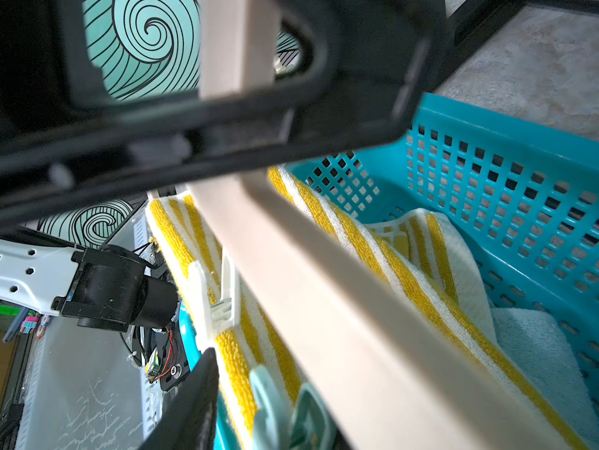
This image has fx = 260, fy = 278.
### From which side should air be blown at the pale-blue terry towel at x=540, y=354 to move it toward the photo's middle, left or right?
Right.

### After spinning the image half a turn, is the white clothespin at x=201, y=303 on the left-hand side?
No.

